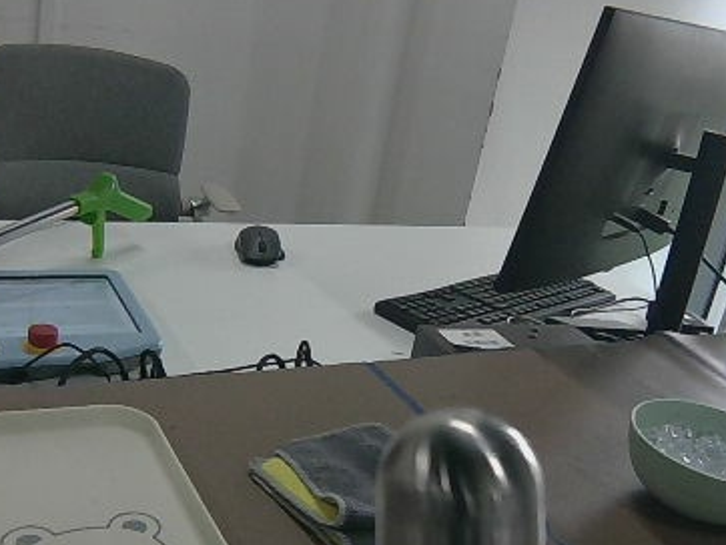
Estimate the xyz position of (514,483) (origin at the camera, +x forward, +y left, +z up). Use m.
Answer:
(0.110, -0.018, -0.025)

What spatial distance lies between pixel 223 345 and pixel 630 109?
53.5 centimetres

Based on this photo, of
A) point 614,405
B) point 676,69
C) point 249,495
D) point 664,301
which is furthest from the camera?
point 664,301

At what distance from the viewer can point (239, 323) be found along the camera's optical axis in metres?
1.164

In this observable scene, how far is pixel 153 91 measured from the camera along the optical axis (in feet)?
7.085

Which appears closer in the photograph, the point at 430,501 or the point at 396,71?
the point at 430,501

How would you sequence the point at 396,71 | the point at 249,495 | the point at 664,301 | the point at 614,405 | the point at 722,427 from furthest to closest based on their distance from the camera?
the point at 396,71 > the point at 664,301 > the point at 614,405 > the point at 722,427 > the point at 249,495

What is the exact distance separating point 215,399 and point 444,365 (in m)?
0.247

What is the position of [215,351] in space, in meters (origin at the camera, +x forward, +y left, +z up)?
(1.078, 0.170, -0.092)

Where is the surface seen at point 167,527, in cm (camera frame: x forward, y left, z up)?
(57.6, 12.2, -15.9)

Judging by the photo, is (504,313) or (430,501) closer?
(430,501)

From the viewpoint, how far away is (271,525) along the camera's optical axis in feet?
1.972

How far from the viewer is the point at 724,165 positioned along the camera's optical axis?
111.2 centimetres

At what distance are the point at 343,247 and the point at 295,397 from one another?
773 millimetres

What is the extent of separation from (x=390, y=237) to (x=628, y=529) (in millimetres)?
1008

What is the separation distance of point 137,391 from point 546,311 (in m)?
0.770

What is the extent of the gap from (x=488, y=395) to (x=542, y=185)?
24.8 centimetres

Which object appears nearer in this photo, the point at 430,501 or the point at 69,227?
the point at 430,501

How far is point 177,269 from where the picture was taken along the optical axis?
4.272 feet

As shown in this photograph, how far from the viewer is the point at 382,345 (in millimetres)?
1184

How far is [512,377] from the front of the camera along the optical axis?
0.903 meters

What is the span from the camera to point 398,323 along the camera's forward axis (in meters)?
1.260

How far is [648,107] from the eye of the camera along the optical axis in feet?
3.525
